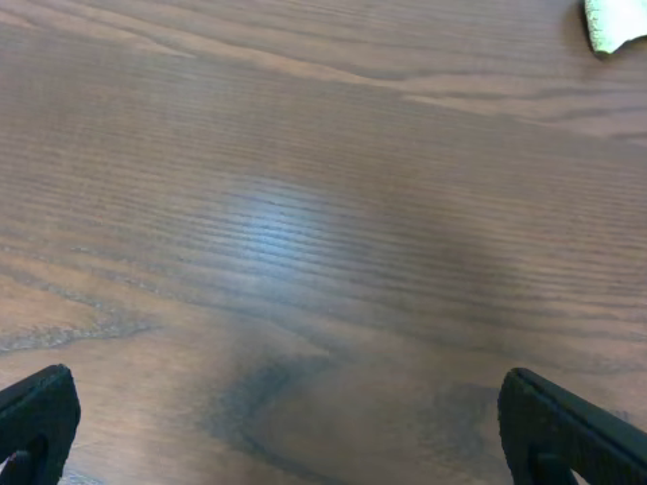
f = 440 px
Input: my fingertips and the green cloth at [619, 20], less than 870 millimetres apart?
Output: Yes
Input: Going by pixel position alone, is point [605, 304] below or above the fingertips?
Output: Above
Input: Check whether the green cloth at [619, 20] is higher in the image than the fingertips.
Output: Yes
